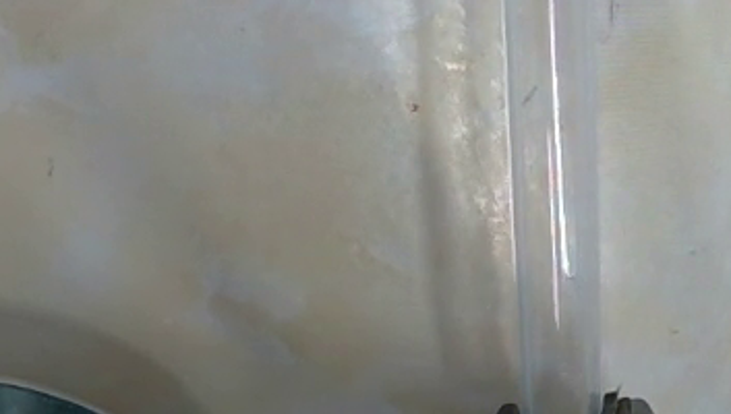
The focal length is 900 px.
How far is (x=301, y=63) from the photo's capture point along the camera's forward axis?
130 mm

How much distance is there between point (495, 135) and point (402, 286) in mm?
27

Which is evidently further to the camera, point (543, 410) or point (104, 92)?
point (543, 410)

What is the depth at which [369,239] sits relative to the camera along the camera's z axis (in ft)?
0.45

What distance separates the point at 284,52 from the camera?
12.9 cm

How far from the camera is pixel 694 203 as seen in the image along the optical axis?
0.15 m

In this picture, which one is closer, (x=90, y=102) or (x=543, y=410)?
(x=90, y=102)

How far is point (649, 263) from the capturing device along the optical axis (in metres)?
0.15

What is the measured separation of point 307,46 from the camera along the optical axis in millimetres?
130

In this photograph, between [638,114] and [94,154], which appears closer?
[94,154]

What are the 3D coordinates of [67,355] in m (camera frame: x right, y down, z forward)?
(-0.038, 0.020, 0.127)

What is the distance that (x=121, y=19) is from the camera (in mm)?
123

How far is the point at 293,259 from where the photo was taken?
0.438ft

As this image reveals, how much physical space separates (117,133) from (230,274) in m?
0.02

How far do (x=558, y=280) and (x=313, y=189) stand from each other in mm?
43

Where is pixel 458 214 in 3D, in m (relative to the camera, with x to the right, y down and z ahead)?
(0.015, 0.001, 0.139)

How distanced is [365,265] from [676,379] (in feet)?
0.21

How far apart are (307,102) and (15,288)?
0.04m

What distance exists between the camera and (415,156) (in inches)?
5.36

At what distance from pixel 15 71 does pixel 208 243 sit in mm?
30

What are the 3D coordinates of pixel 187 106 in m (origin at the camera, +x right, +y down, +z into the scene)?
(-0.022, -0.013, 0.127)
